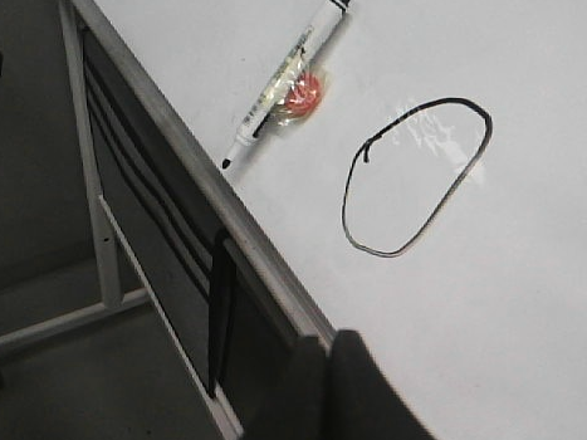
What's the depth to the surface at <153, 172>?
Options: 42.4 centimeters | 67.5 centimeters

67.5 centimeters

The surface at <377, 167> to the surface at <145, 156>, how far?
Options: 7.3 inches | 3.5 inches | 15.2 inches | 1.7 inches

15.2 inches

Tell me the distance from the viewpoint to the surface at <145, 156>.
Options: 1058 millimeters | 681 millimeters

681 millimeters

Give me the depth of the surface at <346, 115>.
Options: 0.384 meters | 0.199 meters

0.384 meters

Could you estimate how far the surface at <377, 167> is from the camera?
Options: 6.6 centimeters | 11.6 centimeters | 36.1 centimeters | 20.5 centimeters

36.1 centimeters

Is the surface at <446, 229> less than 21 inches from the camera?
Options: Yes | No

Yes

